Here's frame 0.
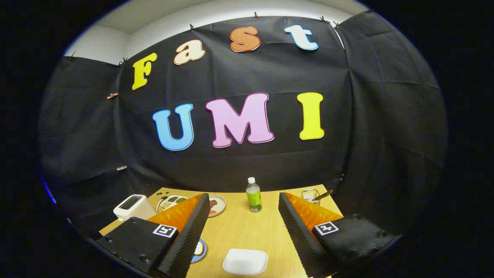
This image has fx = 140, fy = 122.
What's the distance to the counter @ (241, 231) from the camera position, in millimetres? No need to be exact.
Roughly 458 mm from the viewpoint.
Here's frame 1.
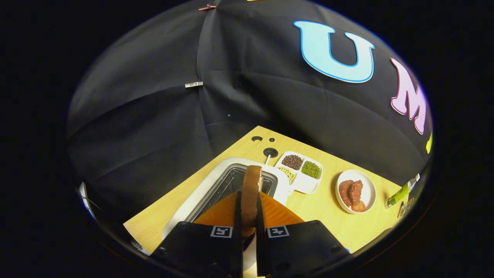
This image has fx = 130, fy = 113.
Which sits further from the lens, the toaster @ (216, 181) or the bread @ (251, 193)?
The toaster is the farther one.
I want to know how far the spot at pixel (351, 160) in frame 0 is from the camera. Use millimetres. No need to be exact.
Approximately 809 mm.
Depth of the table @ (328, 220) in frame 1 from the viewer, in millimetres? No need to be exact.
Somewhere near 234 mm.
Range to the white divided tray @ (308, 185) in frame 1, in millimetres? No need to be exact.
Approximately 328 mm.
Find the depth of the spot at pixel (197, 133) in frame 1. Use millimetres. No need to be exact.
Estimated at 751 mm.
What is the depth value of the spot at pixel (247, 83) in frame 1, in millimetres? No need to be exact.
555 mm.
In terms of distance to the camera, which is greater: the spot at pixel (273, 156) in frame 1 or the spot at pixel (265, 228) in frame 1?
I think the spot at pixel (273, 156) in frame 1.
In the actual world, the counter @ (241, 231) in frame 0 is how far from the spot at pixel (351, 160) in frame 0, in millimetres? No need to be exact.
Somewhere around 889 mm.
